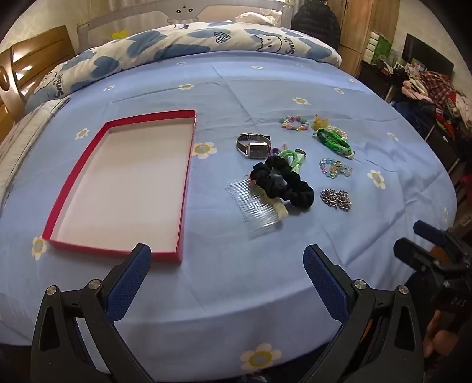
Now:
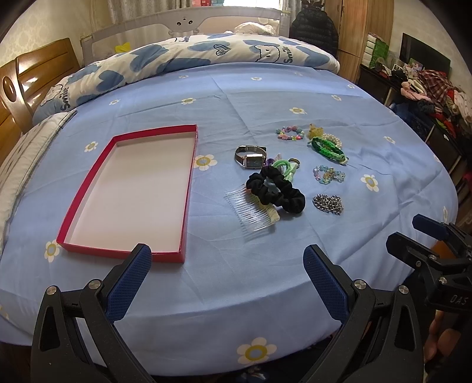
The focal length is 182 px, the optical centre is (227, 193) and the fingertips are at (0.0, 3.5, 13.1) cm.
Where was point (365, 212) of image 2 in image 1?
[373, 209]
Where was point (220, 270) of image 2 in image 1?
[222, 271]
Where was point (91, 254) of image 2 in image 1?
[79, 252]
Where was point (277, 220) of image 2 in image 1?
[285, 215]
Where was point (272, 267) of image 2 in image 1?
[279, 268]
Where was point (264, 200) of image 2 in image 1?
[271, 193]
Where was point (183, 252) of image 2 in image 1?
[180, 251]
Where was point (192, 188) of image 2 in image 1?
[190, 179]
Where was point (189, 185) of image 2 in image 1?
[187, 175]
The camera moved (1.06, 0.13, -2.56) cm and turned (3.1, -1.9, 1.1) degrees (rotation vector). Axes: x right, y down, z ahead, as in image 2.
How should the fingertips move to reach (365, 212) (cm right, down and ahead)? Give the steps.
In image 1: (373, 209)
Lens distortion: too large to triangulate
Estimated depth ~ 23.4 cm
Right of the camera ~ 22.7 cm
Down from the camera ~ 3.0 cm
Offset = (right, down, depth) - fingertips = (22.7, 3.0, 23.4) - (0.0, 3.5, 13.1) = (22.7, -0.5, 10.3) cm
Between the fingers? no
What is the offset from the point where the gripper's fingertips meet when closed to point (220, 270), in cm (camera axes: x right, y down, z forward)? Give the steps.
In image 1: (222, 271)
Lens distortion: small
With the camera's turn undone = (222, 271) rotated by (-3.1, 1.9, -1.1) degrees = (230, 283)
Parallax in y = 283 - 270 = 13 px
Pixels from centre = 283 - 193 = 90 px
Depth = (focal length * move down - pixels from centre * move ahead) / parallax = (182 * 0.13 - 90 * (-2.56)) / 13 = (23.66 - (-230.4)) / 13 = 254.06 / 13 = 19.5 cm
Right of the camera ~ -0.8 cm
Down from the camera ~ 8.7 cm
Offset = (right, down, depth) - fingertips = (-0.8, 8.7, 19.5) - (0.0, 3.5, 13.1) = (-0.8, 5.2, 6.4) cm
Between the fingers? no
